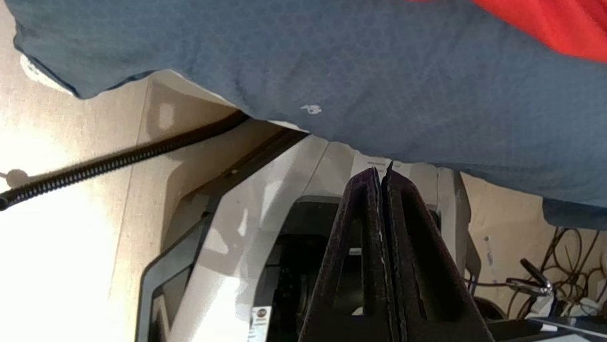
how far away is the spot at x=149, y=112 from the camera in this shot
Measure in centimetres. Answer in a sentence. The camera sees the spot at x=149, y=112 at a depth of 70.7 cm.
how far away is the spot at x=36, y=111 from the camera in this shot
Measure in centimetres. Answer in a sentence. The camera sees the spot at x=36, y=111 at a depth of 65.1 cm.
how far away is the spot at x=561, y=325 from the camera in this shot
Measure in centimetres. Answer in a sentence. The camera sees the spot at x=561, y=325 at a depth of 41.8 cm.
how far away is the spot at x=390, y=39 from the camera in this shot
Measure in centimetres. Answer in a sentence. The camera sees the spot at x=390, y=39 at a depth of 22.0 cm.
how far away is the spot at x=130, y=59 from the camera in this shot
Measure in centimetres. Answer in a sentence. The camera sees the spot at x=130, y=59 at a depth of 23.7 cm.
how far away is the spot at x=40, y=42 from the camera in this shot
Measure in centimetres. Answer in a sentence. The camera sees the spot at x=40, y=42 at a depth of 26.4 cm.
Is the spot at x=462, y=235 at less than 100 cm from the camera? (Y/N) Y
